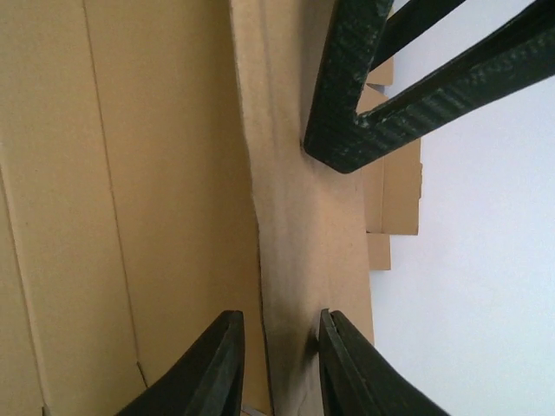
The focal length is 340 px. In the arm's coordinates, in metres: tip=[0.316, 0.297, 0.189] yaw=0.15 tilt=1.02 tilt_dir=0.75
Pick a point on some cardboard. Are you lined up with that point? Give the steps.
Cardboard: pixel (309, 208)
Going straight down, the gripper lands at: (281, 330)
Gap right in the picture ≈ 0.002 m
Gap up in the picture ≈ 0.034 m
Picture right, in the arm's axes = (cos(yaw), sin(yaw)) = (cos(0.15), sin(0.15)) = (0.989, 0.149)
Picture up, in the arm's axes = (-sin(yaw), cos(yaw)) = (-0.149, 0.989)
Move = gap right × picture right + gap up × picture up = 0.002 × (0.989, 0.149) + 0.034 × (-0.149, 0.989) = (-0.003, 0.034) m
New position = tip + move = (0.316, 0.297) + (-0.003, 0.034) = (0.313, 0.331) m
Length of the move = √((-0.003)² + 0.034²) = 0.034 m
Lined up (within 0.02 m)? 0.034 ≥ 0.02, so no
